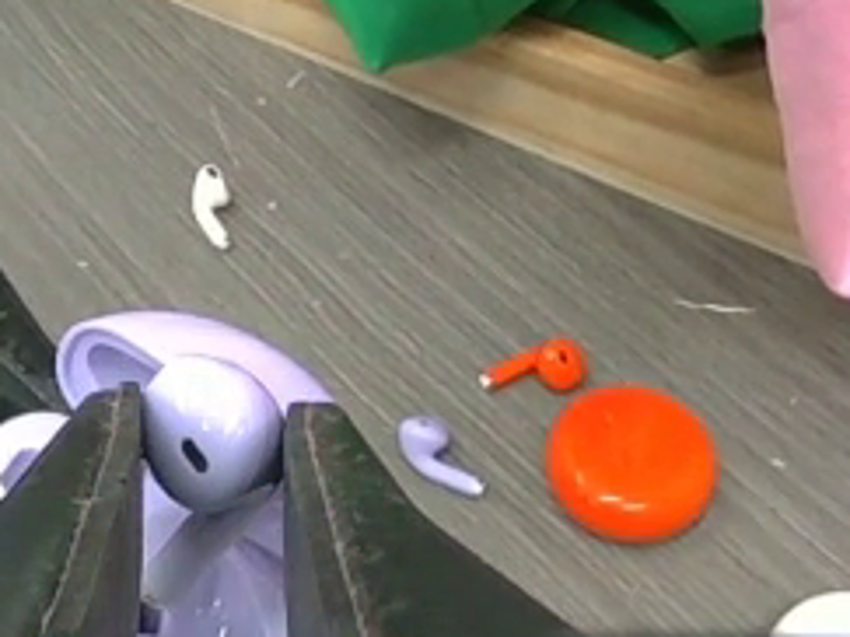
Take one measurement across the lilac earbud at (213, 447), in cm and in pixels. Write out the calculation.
True span ≈ 1.7 cm
Edge pixels: (213, 358), (213, 509)
Span in the image = 509 − 358 = 151 px
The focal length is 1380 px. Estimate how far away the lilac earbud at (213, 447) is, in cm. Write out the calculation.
Distance from the camera = focal length × true span / span in the image = 1380 × 1.7 / 151 = 15.5 cm
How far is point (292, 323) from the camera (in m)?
0.475
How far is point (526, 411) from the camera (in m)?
0.442
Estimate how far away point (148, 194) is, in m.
0.520
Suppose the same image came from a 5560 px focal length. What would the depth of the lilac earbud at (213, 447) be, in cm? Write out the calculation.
Distance from the camera = focal length × true span / span in the image = 5560 × 1.7 / 151 = 62.6 cm
